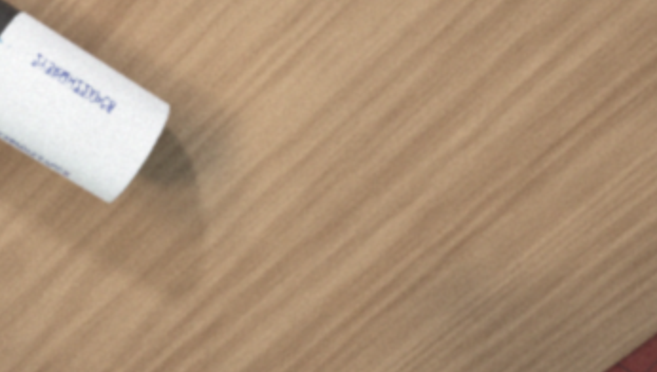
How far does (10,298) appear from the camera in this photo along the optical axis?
7.09 inches

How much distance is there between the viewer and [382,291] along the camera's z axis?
0.650ft

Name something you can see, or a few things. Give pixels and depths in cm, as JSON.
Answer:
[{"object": "battery", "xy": [38, 92], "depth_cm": 13.4}]

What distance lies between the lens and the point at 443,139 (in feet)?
0.599

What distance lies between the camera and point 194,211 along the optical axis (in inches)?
7.04
